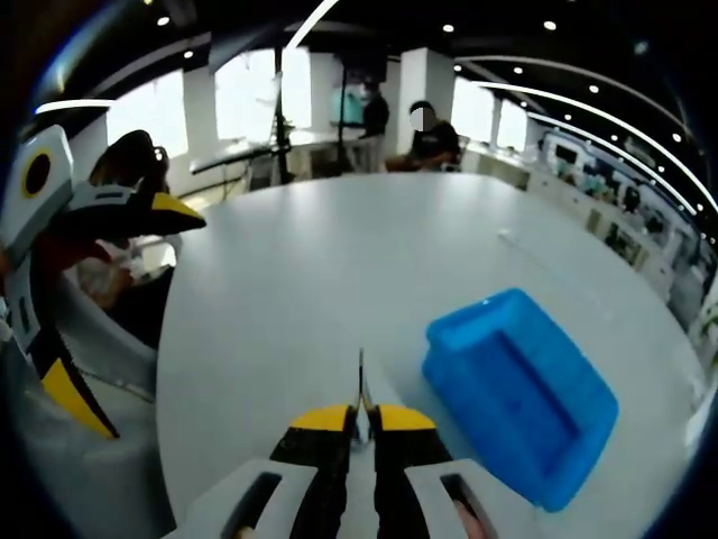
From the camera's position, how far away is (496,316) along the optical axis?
209 millimetres

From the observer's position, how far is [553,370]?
0.538 ft

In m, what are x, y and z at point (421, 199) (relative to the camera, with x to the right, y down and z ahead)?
(0.145, -0.213, 0.542)

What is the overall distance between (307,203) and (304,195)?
63mm

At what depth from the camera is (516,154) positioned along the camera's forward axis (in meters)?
3.494

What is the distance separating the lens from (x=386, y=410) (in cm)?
9.2

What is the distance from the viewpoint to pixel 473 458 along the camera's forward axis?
0.133m

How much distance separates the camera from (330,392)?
0.597 feet

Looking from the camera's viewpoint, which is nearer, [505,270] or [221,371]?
[221,371]

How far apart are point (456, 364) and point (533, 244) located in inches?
16.79

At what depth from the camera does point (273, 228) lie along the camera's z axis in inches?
15.78

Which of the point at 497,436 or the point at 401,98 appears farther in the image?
the point at 401,98

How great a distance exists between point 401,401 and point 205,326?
21.8cm

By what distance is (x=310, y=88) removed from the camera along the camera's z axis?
8.929 ft

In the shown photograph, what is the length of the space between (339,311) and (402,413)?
0.568ft

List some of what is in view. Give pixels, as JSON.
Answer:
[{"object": "tweezers", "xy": [359, 376]}]

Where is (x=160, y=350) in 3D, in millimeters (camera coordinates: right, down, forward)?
(-224, 72, 189)

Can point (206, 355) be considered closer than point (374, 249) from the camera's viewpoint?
Yes
